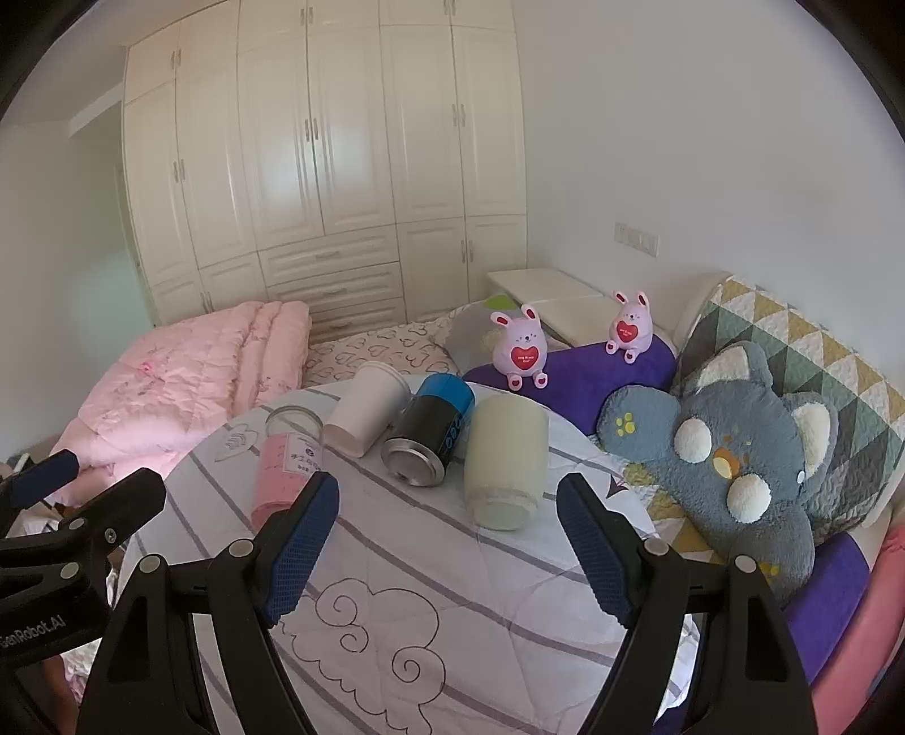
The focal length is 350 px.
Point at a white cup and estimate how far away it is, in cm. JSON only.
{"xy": [378, 391], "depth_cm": 37.2}
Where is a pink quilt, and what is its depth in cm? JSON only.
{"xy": [196, 374], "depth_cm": 88.6}
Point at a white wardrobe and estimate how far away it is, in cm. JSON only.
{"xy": [331, 154], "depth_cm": 145.9}
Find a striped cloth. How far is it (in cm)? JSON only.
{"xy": [425, 623], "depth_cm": 21.3}
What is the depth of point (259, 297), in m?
1.738
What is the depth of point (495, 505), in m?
0.255
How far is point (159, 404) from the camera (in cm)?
73.3
